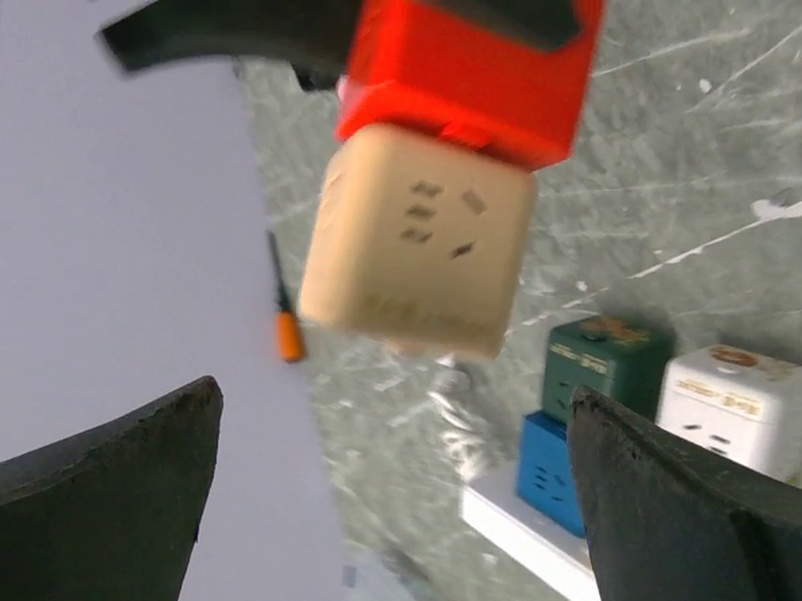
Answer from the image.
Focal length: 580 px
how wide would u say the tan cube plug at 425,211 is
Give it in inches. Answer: 2.3 inches
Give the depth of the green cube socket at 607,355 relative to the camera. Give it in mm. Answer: 325 millimetres
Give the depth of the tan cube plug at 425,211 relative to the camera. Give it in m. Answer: 0.157 metres
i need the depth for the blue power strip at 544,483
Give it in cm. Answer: 36.4 centimetres
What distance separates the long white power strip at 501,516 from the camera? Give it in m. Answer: 0.374 metres
